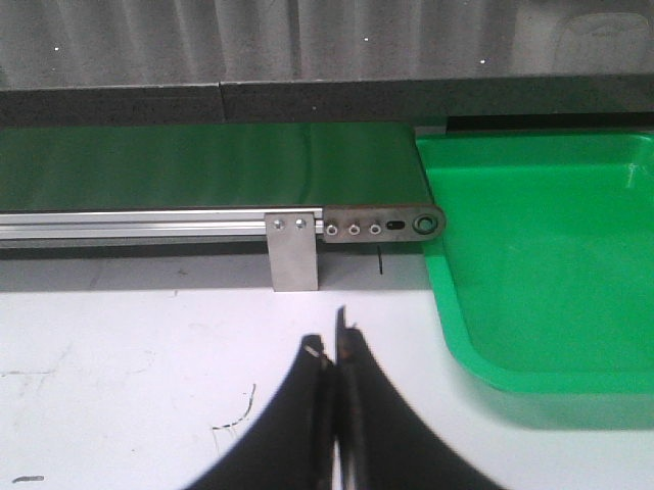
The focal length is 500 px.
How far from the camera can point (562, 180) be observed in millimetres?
496

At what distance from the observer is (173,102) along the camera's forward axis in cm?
49.2

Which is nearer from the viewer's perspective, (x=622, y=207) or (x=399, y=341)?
(x=399, y=341)

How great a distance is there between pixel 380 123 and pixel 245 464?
407 millimetres

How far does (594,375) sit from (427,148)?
30.1cm

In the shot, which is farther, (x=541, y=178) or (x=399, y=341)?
(x=541, y=178)

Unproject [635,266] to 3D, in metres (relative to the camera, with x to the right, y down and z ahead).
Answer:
(0.233, 0.025, 0.379)

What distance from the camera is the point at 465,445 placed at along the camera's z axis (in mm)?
266

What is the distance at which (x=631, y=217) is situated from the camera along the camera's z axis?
438 millimetres

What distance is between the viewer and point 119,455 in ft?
0.878

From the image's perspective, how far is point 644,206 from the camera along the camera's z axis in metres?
0.452

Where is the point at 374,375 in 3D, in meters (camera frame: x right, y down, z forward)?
(0.009, 0.025, 0.090)

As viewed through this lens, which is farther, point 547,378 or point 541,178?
point 541,178

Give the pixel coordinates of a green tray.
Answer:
(552, 265)

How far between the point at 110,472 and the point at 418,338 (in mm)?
192

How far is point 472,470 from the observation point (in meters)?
0.064

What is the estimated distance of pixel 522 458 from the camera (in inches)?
10.18

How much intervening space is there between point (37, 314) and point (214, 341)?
133 millimetres
